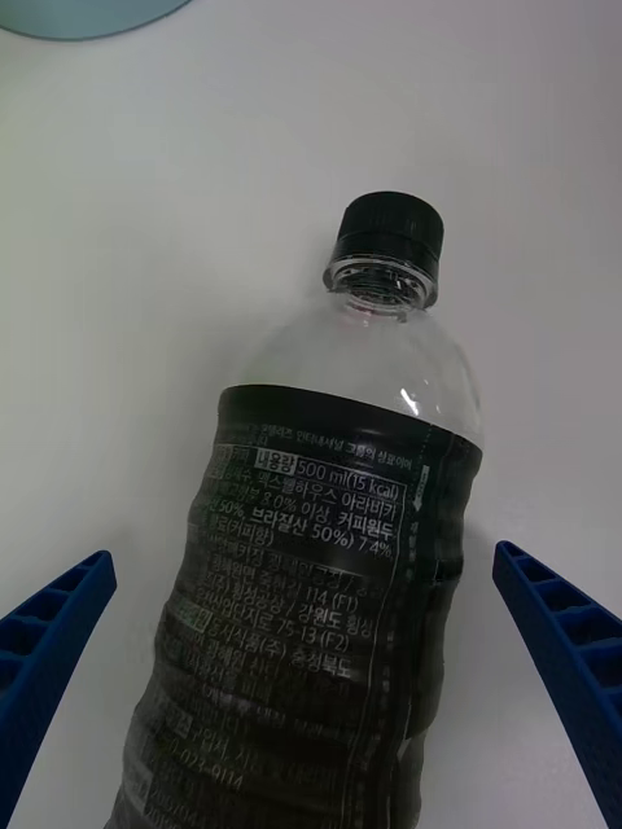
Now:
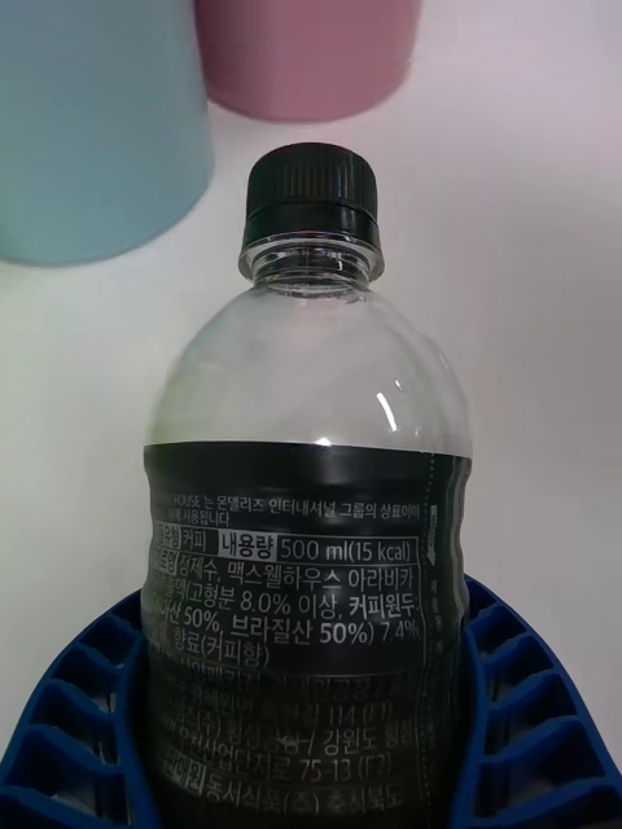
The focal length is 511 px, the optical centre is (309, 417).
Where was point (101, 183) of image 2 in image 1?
out of view
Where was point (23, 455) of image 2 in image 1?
[82, 253]
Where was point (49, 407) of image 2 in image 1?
[102, 199]
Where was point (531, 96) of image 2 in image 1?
out of view
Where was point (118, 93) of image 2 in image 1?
out of view
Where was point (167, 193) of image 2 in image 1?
out of view
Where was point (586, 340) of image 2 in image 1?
out of view
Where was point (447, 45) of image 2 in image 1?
out of view
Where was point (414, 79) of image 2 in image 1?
out of view
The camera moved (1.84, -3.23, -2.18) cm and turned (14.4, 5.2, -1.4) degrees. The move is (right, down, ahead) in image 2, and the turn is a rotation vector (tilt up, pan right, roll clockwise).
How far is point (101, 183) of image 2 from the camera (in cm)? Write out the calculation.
In image 1: out of view, so can't triangulate
Estimated depth ≈ 22.9 cm
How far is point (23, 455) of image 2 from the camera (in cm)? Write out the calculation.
In image 1: (82, 253)
Lens distortion: small
With the camera's turn undone = (82, 253) rotated by (-14.4, -5.2, 1.4) degrees = (39, 377)
Shift in y = 377 - 455 = -78 px
Pixels from centre = 377 - 417 = -40 px
Depth = (focal length * move down - pixels from centre * move ahead) / shift = (511 * (-3.23) - (-40) * (-2.18)) / (-78) = (-1650.53 - 87.2) / (-78) = -1737.73 / (-78) = 22.3 cm
